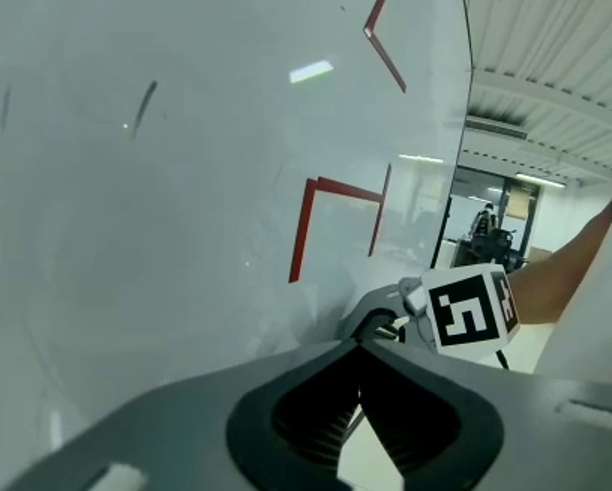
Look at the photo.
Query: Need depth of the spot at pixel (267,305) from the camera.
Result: Looks like 6.5 in.
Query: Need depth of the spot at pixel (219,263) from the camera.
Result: Looks like 5.0 in.
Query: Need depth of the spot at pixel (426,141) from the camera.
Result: Looks like 13.6 in.
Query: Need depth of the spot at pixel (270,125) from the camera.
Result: Looks like 4.8 in.
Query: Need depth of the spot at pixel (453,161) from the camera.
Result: Looks like 25.7 in.
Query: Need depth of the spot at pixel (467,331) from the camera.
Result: Looks like 5.7 in.
